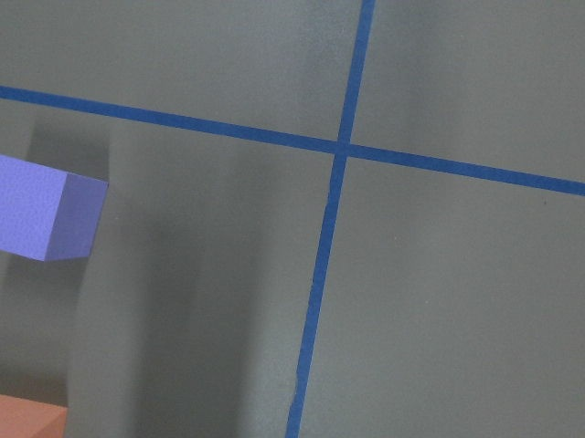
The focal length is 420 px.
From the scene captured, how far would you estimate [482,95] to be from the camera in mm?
335

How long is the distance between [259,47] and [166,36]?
0.075 m

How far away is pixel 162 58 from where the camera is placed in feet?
1.108

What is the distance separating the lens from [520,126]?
0.335m

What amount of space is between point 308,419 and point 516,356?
6.72 inches

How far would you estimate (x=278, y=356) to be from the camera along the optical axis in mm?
331

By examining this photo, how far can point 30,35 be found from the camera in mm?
339

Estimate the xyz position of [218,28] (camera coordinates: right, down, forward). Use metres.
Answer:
(-0.059, -0.152, 0.338)

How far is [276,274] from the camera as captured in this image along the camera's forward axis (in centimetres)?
33.3

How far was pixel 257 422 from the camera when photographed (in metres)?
0.330

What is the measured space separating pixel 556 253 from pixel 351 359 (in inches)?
7.16

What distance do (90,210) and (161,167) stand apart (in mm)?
61

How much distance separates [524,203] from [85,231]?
0.341 m

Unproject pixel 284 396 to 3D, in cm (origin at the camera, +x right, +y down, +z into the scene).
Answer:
(-0.6, 14.1, 33.0)

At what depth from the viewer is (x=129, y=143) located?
336mm

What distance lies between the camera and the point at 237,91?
337 mm

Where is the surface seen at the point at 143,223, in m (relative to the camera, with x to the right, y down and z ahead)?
(-0.119, 0.005, 0.334)

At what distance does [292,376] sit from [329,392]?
32mm
